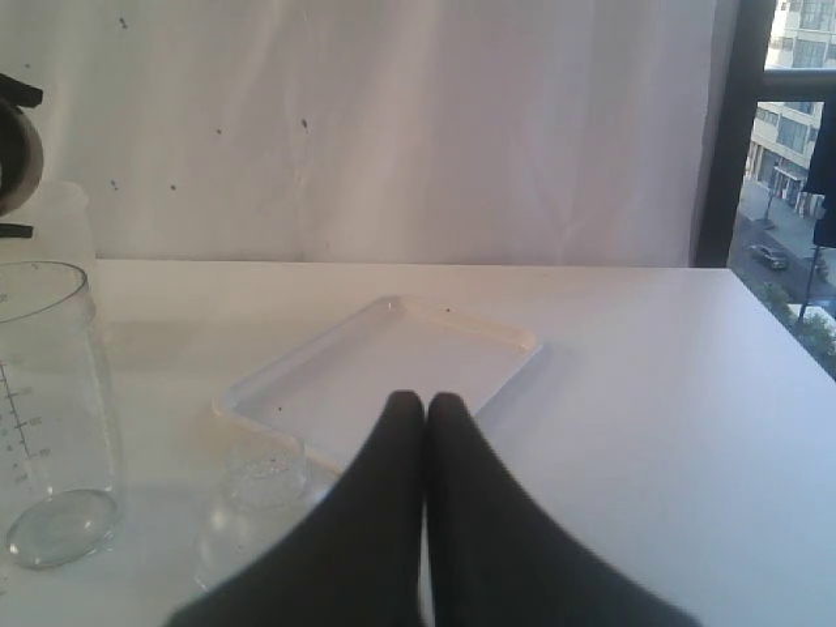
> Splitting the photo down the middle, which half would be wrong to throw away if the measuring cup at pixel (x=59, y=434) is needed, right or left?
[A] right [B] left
B
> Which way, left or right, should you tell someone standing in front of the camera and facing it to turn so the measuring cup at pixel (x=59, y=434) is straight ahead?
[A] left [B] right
B
